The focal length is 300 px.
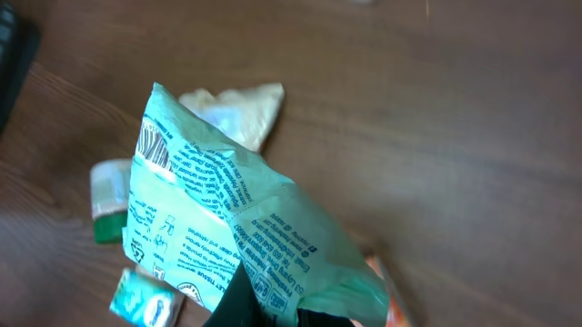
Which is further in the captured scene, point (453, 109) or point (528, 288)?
point (453, 109)

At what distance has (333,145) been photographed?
0.306 metres

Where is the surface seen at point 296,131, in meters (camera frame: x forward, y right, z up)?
(0.323, 0.009, 0.034)

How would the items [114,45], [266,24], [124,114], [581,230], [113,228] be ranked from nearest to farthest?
1. [581,230]
2. [113,228]
3. [266,24]
4. [124,114]
5. [114,45]

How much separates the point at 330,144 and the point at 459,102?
127 mm

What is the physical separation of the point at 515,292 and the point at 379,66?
233 mm

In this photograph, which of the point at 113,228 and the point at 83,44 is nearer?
the point at 113,228

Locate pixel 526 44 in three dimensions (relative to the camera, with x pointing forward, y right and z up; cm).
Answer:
(26.6, 21.7, 10.7)

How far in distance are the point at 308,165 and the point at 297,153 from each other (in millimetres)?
18

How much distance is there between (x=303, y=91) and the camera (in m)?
0.330

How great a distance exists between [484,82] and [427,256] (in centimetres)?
16.9

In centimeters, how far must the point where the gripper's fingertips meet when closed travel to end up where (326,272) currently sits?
2.7

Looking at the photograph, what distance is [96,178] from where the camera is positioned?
0.317 meters

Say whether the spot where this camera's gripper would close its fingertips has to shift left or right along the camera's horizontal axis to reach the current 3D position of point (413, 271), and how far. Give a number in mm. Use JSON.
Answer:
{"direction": "right", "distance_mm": 111}

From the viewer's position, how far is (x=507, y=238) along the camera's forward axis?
0.242 m

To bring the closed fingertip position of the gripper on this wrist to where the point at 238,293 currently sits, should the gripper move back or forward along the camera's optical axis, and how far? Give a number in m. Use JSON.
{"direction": "back", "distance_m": 0.028}

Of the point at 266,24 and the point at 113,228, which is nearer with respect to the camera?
the point at 113,228

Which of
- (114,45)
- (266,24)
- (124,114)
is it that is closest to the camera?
(266,24)

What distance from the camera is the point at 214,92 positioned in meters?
0.370

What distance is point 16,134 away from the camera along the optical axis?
0.488 meters

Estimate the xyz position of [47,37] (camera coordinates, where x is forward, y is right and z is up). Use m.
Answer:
(0.515, -0.424, 0.219)

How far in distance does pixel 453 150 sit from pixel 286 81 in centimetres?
18.7

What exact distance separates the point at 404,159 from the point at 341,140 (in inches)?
2.51

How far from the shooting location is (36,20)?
21.13 inches

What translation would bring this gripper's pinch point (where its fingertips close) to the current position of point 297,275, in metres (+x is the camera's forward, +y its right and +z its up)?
(-0.027, 0.002, 0.009)

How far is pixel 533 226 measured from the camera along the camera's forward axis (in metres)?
0.238

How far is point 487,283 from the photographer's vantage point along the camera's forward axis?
0.240m
